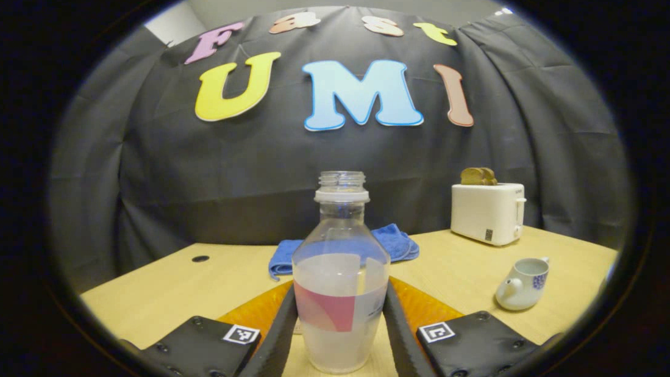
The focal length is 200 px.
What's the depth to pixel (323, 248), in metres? 0.099 metres
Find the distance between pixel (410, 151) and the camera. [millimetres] 564 millimetres
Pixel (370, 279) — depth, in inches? 3.6 inches
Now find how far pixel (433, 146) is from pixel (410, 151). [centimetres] 9.2 centimetres
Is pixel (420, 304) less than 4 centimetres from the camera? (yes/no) no
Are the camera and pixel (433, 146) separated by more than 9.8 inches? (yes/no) yes
